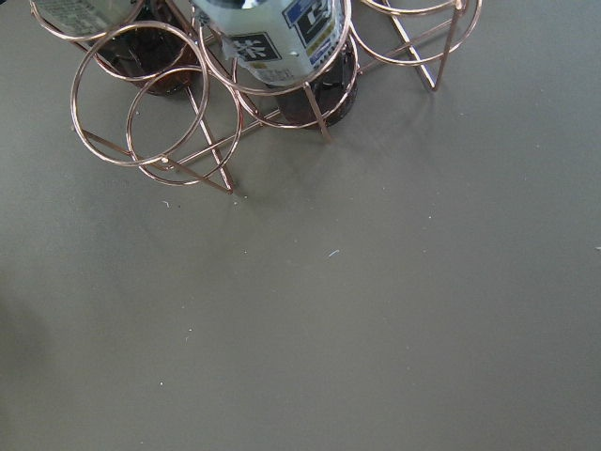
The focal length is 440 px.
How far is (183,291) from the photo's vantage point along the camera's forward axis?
0.360 m

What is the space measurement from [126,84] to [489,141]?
0.310 m

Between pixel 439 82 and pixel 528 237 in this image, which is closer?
pixel 528 237

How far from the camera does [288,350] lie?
1.113ft

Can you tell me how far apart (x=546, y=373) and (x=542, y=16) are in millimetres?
262

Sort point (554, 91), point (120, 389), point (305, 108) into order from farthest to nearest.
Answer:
point (120, 389) → point (554, 91) → point (305, 108)

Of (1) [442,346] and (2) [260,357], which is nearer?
(1) [442,346]

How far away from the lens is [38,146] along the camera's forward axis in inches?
15.72

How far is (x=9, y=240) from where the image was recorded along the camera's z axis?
395 millimetres

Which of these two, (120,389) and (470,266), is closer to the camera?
(470,266)

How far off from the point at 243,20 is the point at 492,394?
28.9cm

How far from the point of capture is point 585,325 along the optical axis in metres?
0.302

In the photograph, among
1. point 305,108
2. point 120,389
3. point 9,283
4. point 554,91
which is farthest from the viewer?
point 9,283

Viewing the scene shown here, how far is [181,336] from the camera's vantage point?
356mm

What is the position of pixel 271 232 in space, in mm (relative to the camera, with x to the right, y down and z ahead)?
(-23, 4, 351)

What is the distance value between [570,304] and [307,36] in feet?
0.838

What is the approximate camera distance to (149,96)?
38.4cm

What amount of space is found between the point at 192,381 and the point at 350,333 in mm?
133

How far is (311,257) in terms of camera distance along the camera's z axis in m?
0.343

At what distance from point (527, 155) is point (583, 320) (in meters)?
0.123

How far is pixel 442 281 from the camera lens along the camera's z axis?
0.323 m

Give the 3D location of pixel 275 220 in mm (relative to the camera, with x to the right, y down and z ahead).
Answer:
(-20, -6, 351)

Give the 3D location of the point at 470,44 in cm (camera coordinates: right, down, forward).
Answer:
(13.1, -14.1, 33.6)
